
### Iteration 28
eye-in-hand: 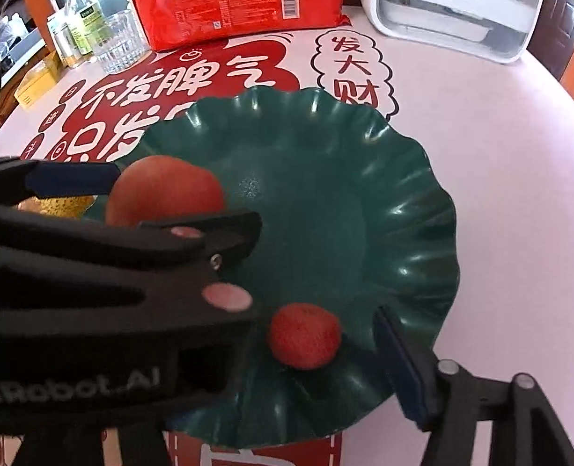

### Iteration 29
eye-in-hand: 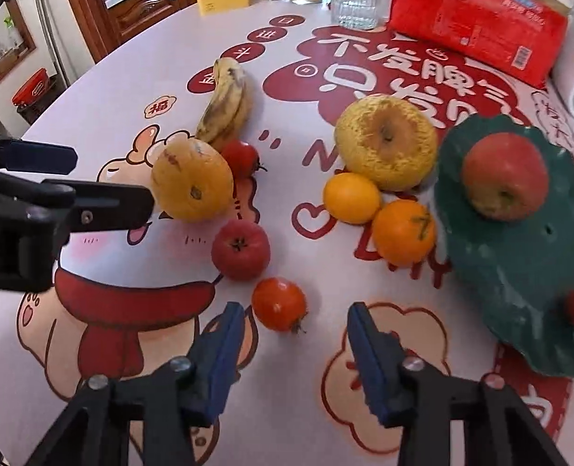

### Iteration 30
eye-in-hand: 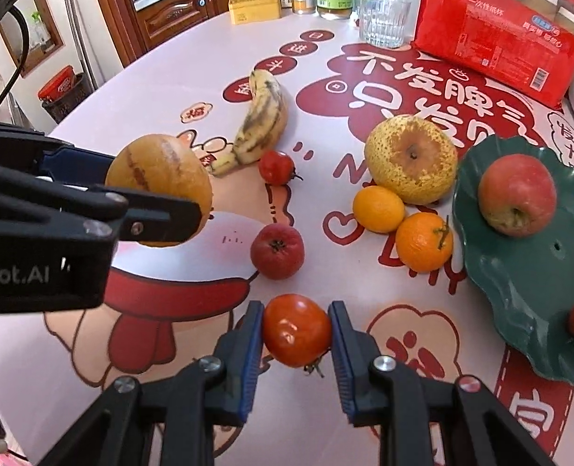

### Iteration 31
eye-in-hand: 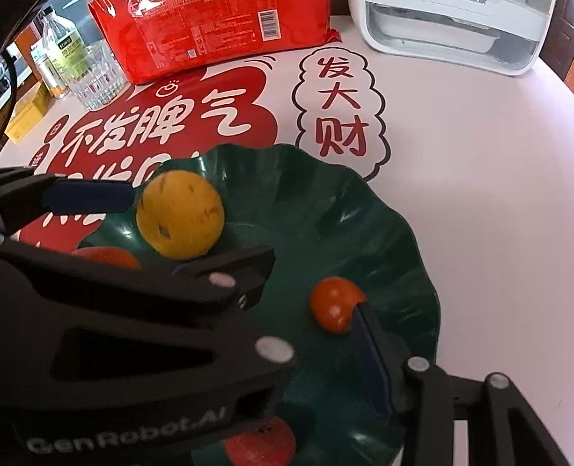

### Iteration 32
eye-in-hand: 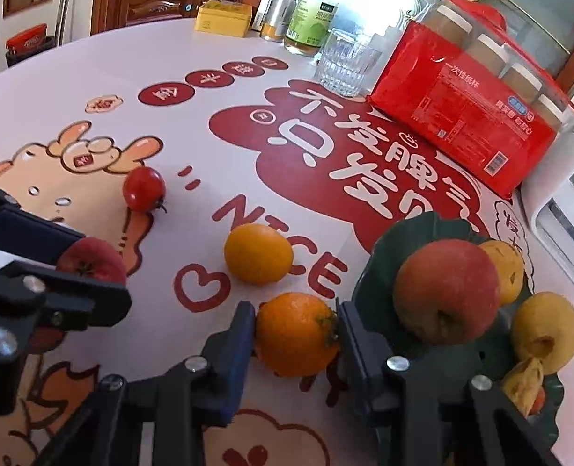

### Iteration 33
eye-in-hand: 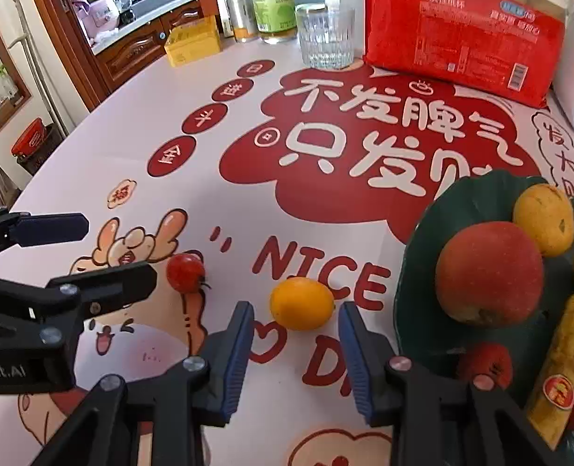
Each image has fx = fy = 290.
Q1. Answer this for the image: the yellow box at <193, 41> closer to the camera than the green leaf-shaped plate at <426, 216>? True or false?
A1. false

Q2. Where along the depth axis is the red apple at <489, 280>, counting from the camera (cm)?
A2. 11.1cm

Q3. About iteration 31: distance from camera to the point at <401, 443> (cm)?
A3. 9.8cm

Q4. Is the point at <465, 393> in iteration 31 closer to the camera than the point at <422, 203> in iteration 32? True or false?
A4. true

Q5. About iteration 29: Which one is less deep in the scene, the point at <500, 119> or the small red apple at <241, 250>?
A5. the small red apple at <241, 250>

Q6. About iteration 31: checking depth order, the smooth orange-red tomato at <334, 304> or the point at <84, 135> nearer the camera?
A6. the smooth orange-red tomato at <334, 304>

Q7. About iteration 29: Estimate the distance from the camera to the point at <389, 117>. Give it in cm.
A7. 15.7cm

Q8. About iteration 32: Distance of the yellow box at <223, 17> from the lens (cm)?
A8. 40.5cm

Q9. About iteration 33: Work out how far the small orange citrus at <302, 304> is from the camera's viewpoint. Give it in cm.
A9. 15.0cm

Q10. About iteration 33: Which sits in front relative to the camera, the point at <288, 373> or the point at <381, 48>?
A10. the point at <288, 373>

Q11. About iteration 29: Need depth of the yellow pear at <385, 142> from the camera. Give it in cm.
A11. 16.0cm

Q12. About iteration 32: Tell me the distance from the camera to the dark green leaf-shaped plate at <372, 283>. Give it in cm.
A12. 15.2cm

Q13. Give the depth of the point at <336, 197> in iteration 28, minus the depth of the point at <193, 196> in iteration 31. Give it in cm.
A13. 3.2cm

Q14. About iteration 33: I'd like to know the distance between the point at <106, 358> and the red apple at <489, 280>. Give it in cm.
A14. 25.1cm

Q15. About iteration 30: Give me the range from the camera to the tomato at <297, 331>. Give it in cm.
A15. 9.7cm

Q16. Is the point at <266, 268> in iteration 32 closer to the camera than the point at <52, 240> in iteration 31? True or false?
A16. true

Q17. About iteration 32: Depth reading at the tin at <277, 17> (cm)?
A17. 43.8cm

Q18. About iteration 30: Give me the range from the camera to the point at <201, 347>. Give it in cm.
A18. 16.7cm

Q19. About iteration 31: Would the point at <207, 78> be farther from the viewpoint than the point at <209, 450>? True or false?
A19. true

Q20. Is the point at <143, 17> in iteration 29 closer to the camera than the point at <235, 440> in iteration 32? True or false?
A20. false

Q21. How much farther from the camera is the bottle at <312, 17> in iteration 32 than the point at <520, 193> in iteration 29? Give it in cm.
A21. 26.7cm

